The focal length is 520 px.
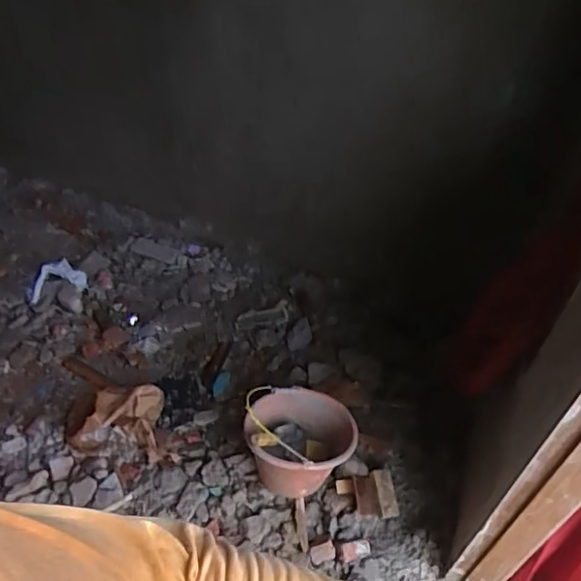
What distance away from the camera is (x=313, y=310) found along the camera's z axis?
6.179ft

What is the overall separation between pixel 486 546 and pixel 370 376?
2.306 ft

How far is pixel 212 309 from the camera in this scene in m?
1.920

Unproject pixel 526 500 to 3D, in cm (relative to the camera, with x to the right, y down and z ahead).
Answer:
(41.3, 36.8, 87.0)

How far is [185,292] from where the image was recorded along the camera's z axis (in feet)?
6.526

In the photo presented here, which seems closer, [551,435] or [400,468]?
[551,435]

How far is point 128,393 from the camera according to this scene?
1510 mm

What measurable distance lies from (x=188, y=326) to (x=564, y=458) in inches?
53.79

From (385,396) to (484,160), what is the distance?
0.866 meters

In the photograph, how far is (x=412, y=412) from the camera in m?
1.586

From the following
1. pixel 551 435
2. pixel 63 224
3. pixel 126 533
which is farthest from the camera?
pixel 63 224

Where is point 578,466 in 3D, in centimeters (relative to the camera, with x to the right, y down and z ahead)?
(44.4, 27.1, 76.2)

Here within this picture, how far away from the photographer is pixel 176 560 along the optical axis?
31.8cm

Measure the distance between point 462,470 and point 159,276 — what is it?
4.331ft

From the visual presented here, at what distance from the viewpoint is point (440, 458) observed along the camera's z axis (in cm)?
142.1

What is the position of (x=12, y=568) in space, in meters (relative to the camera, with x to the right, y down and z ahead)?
(-0.131, 0.131, 0.249)

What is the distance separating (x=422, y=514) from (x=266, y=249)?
4.052ft

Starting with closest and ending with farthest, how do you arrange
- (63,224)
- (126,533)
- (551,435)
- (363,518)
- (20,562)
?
(20,562)
(126,533)
(551,435)
(363,518)
(63,224)

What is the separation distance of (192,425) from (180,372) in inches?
8.74

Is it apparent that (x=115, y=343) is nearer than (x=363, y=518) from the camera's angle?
No

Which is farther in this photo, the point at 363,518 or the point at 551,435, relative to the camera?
the point at 363,518

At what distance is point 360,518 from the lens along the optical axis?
1.306 metres

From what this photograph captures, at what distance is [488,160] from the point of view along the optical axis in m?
1.739
